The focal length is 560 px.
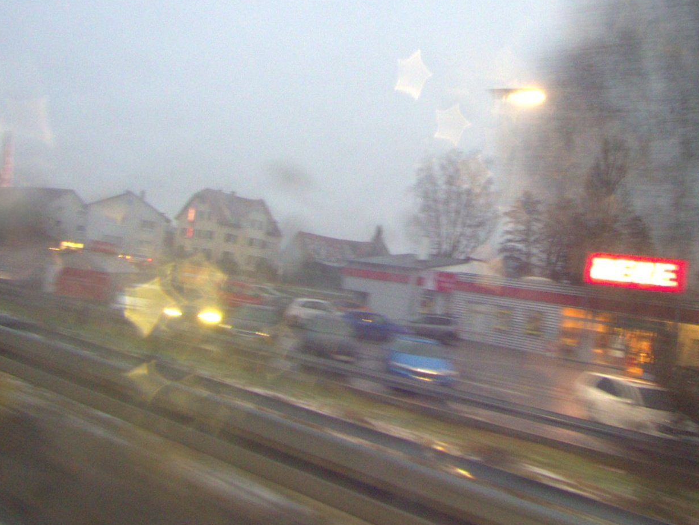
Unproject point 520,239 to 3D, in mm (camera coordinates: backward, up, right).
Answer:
(-5662, 235, 1775)

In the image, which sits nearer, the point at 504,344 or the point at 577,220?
the point at 577,220

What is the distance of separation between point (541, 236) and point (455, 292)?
38.8 m

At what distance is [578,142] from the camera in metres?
4.22

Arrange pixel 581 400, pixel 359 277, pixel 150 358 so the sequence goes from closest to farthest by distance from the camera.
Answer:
pixel 581 400 → pixel 150 358 → pixel 359 277

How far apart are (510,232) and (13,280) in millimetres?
30063

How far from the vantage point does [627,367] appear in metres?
4.89

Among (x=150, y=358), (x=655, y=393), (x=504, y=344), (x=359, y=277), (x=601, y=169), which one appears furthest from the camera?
(x=359, y=277)

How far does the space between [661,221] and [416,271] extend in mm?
40913

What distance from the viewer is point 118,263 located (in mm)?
28141

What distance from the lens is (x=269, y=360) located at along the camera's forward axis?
1785cm

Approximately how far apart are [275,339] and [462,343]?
303 inches

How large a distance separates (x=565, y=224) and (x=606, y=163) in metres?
0.88

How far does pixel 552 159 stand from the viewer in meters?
5.09

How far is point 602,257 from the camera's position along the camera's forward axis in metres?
4.86

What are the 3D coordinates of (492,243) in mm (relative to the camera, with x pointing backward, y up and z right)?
(-14129, 478, 3680)

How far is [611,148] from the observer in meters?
4.31

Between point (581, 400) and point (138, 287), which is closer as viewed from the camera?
point (581, 400)

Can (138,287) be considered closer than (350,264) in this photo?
Yes

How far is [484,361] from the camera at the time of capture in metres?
14.3

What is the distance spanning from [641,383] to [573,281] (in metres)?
1.15

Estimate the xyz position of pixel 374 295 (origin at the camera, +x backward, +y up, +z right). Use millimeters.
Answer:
(-47961, -2640, 2244)

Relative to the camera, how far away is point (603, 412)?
1383cm
